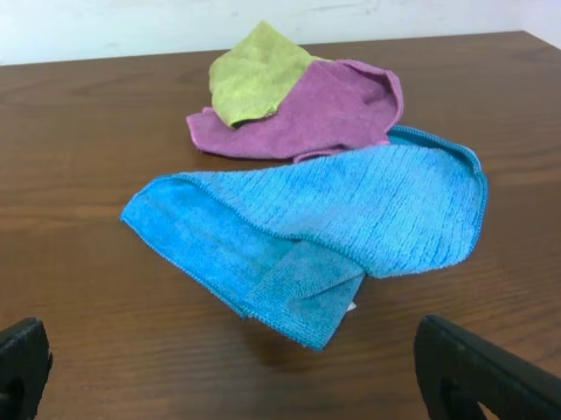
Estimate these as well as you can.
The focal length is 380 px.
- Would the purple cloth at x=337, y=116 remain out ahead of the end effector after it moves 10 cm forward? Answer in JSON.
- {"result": true}
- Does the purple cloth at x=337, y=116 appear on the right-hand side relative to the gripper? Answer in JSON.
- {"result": true}
